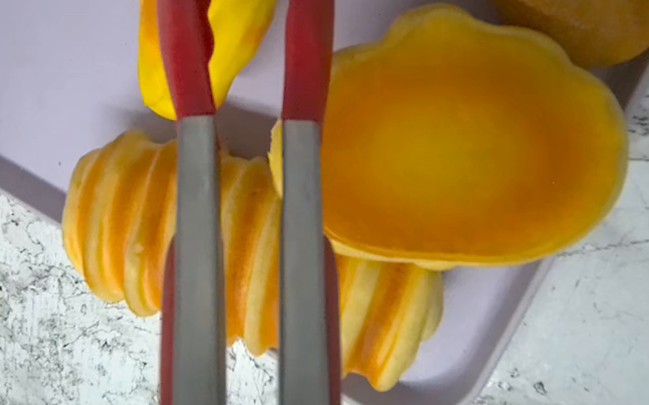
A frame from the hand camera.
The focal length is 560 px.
Need depth of the point at <486, 231> from the camera.
A: 9.1 cm
B: 15.6 cm
-> B: 15.6 cm
How far do you reckon the point at <276, 232> is from the point at <149, 143>?
A: 6.6 cm
B: 3.2 cm
-> A: 6.6 cm
Note to self: check how much farther the point at <131, 324> is from the camera than the point at <444, 192>.
A: 11.4 cm
B: 38.8 cm
C: 21.0 cm
-> A: 11.4 cm
